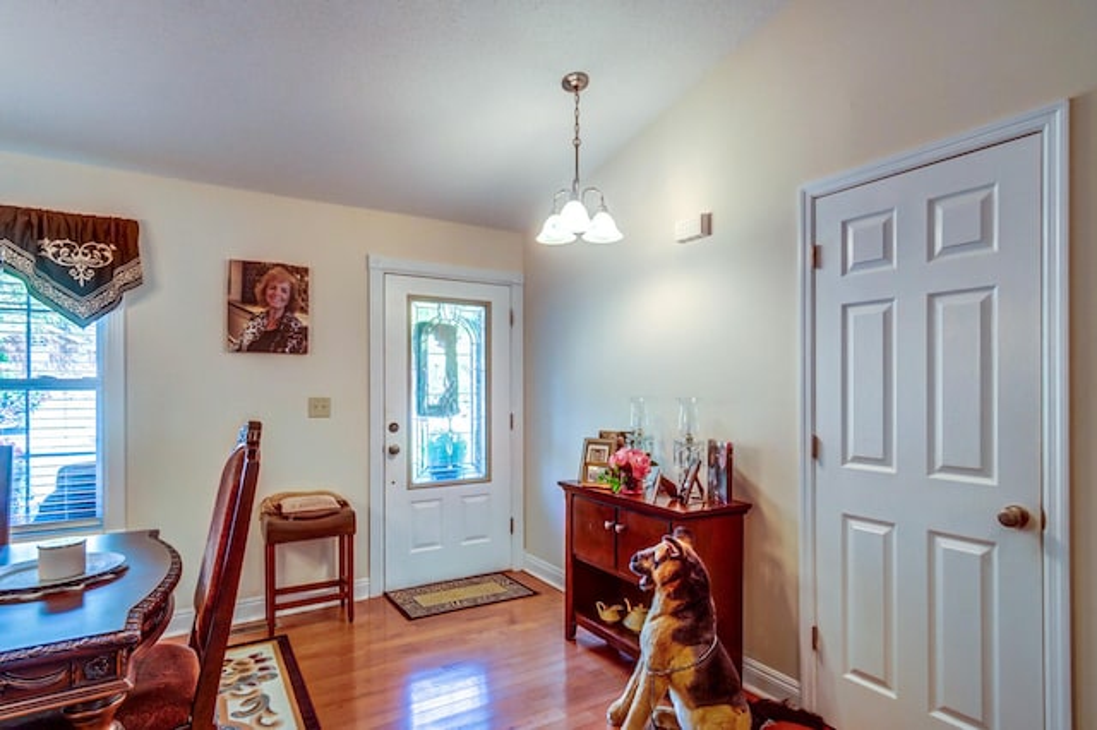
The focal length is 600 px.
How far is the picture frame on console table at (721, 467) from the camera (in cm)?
254.7
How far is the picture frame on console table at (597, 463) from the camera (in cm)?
307.4
